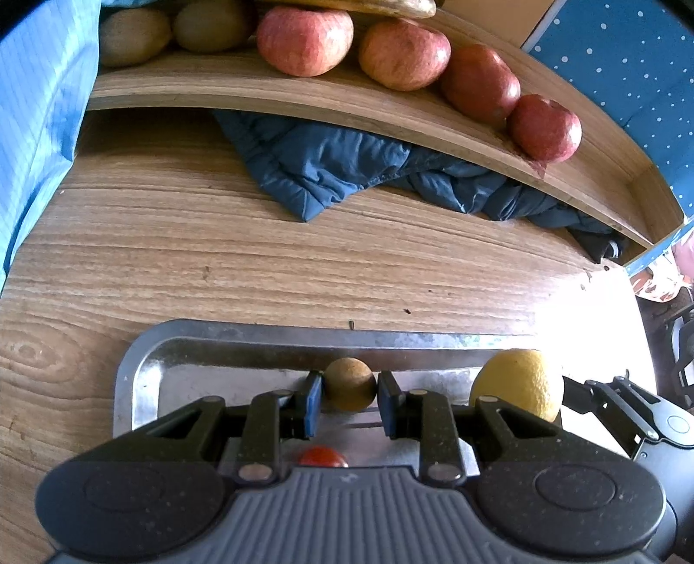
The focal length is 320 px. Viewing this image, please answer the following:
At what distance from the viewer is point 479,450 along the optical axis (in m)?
0.082

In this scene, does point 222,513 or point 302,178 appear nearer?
point 222,513

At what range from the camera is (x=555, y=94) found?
0.228 m

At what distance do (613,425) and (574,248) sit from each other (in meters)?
0.246

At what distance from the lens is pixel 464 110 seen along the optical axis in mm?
211

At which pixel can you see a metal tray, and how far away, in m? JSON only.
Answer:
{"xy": [143, 360], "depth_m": 0.136}

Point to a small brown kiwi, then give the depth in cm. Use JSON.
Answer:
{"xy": [349, 383], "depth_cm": 13.7}

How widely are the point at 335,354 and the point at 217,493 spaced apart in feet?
0.401

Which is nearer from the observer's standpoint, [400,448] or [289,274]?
[400,448]

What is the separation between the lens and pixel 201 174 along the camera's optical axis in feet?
0.668

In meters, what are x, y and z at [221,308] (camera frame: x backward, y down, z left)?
(-0.173, 0.003, 0.073)

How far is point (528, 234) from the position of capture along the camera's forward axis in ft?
0.944

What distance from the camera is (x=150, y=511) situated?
0.138ft

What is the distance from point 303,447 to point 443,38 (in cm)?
28.1

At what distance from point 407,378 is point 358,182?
140 millimetres

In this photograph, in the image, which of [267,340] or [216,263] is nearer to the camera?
[267,340]

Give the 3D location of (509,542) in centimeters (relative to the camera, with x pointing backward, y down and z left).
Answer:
(-3.9, 4.1, -2.7)

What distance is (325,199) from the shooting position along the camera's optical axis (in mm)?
215

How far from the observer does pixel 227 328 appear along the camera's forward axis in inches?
6.14
